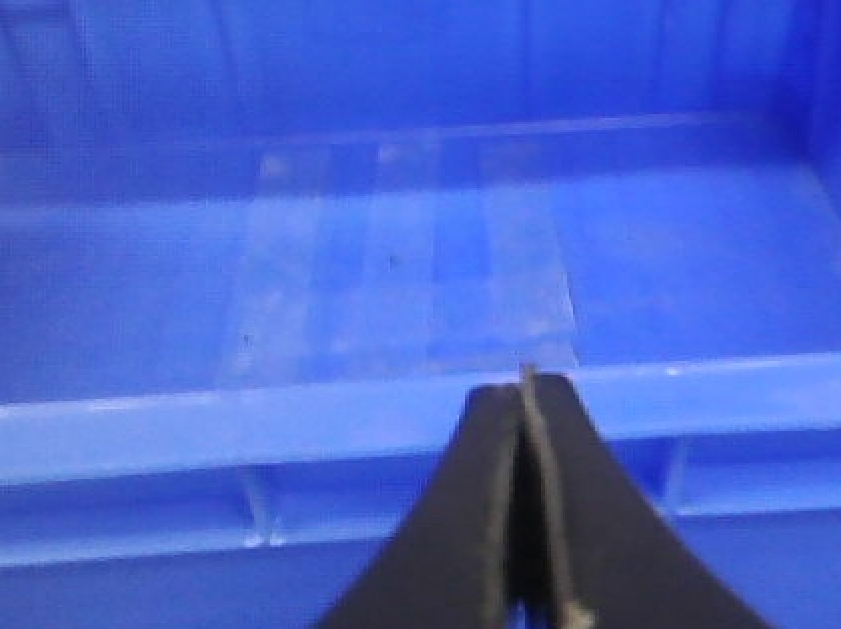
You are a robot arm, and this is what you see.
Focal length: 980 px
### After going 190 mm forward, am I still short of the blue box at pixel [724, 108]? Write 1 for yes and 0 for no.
1

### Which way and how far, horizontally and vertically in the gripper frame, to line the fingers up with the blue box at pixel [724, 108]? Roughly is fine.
Right: 102 mm / down: 57 mm.

